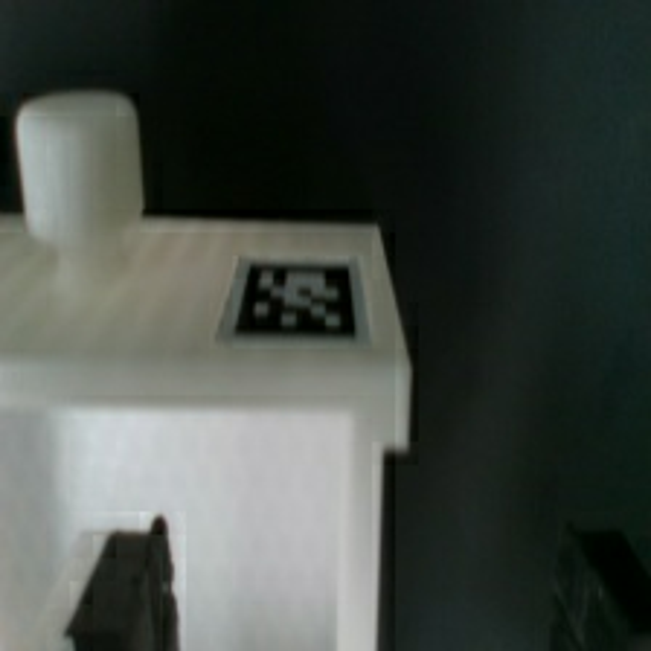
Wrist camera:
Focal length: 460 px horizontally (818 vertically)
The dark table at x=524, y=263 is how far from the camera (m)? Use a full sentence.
The range from the camera to the dark table at x=524, y=263 is 0.113 meters.

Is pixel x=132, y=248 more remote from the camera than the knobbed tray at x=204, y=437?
nope

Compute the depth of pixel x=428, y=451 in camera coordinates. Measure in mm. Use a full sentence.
In this image, the depth of pixel x=428, y=451 is roughly 124 millimeters.

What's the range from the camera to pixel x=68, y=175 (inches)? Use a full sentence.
From the lens, pixel x=68, y=175 is about 3.0 inches away.

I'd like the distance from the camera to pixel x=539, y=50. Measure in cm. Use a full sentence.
Pixel x=539, y=50 lies at roughly 10.4 centimeters from the camera.

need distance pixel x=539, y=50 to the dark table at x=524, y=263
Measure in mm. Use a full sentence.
The vector from pixel x=539, y=50 to the dark table at x=524, y=263 has a length of 28 millimeters.

